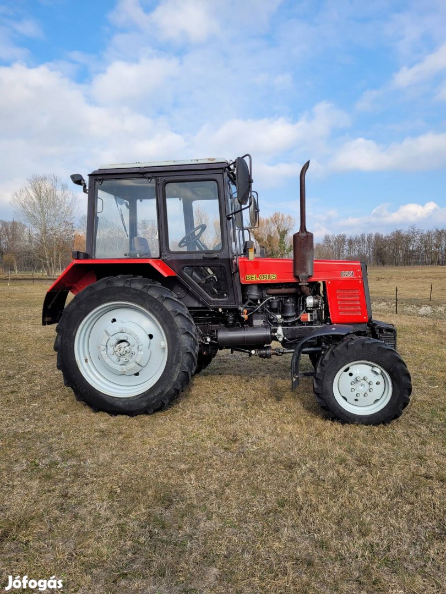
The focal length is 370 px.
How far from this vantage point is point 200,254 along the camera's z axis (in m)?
3.82

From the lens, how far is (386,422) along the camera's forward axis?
130 inches

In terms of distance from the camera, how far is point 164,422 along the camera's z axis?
3.51 metres

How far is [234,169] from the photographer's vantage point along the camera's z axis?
3.83 m

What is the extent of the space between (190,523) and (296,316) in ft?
8.42

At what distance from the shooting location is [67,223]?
36.2m

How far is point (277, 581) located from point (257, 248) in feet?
10.8

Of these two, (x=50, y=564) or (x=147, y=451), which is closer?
(x=50, y=564)

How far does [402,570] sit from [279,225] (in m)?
40.2

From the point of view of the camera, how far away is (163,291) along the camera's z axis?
3650 millimetres

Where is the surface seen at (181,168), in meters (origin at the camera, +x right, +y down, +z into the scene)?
(-0.42, -1.31, 3.78)

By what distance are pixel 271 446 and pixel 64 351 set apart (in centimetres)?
216

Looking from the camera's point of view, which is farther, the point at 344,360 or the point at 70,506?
the point at 344,360

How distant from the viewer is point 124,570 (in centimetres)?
183

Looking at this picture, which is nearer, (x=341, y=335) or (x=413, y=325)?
(x=341, y=335)

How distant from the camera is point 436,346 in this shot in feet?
21.9

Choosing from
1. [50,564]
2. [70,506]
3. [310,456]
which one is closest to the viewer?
[50,564]

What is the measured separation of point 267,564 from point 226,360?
4193 mm

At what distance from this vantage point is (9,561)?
186 cm

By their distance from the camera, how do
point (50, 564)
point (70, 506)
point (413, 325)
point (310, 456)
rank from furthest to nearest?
point (413, 325)
point (310, 456)
point (70, 506)
point (50, 564)

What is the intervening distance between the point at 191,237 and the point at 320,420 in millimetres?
2192

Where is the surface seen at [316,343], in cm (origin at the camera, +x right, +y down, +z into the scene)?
(96, 48, 384)

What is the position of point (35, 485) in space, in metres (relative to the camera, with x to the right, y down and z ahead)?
(-1.25, 1.26, 2.48)
